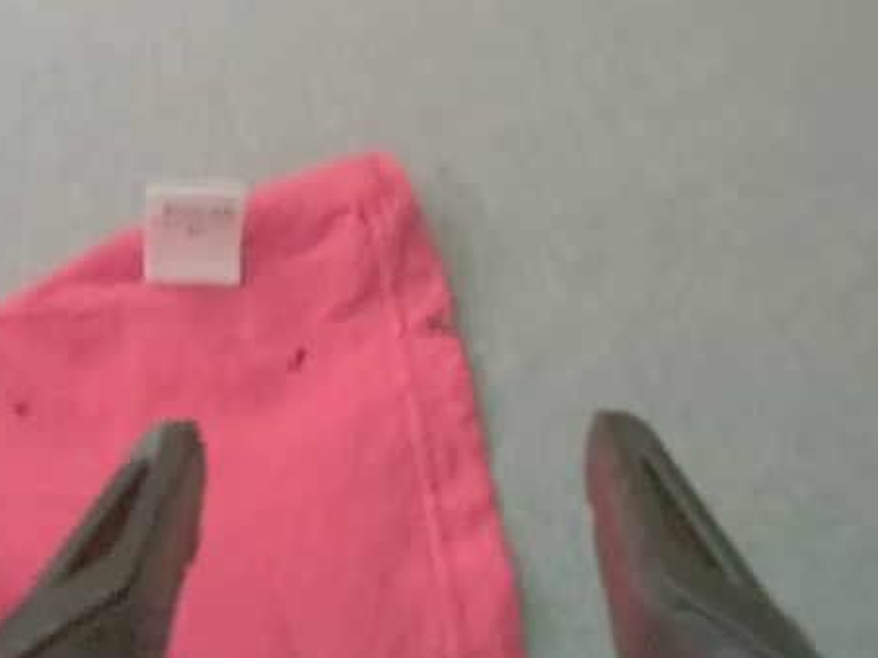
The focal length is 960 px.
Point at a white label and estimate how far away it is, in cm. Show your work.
Location: (193, 207)
Edge pixels: (192, 282), (196, 179)
Span in pixels = sqrt((196 - 192)^2 + (282 - 179)^2) = 103 px
True span ≈ 2.8 cm
Depth = focal length * true span / span in pixels = 960 * 2.8 / 103 = 26.1 cm
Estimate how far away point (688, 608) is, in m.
0.083
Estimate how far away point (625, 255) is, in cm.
25.6
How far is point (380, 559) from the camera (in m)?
0.210
